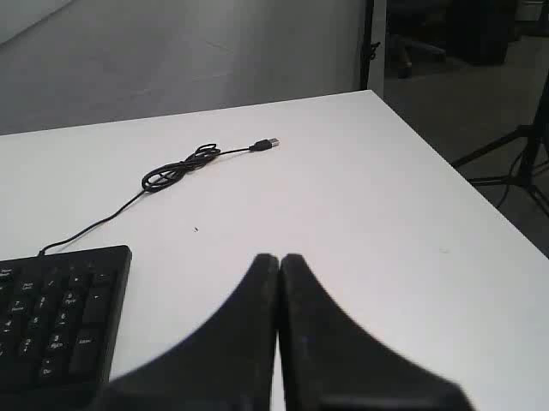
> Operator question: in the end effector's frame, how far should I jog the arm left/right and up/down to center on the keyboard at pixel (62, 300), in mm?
163 left, 122 down
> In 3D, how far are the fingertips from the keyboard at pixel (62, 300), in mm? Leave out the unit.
271
